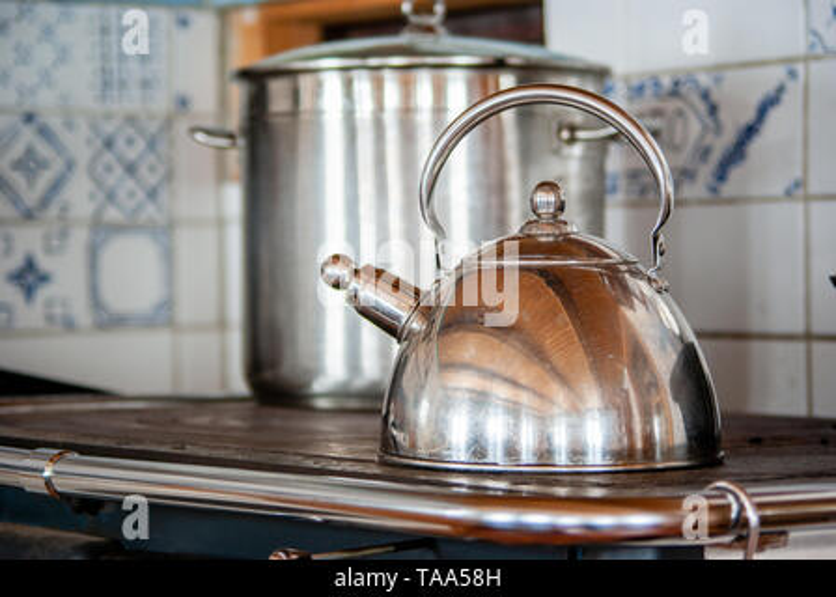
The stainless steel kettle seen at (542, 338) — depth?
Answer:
about 1.25 meters
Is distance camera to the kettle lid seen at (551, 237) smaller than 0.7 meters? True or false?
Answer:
false
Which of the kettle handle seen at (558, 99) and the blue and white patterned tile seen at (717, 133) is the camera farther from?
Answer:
the blue and white patterned tile
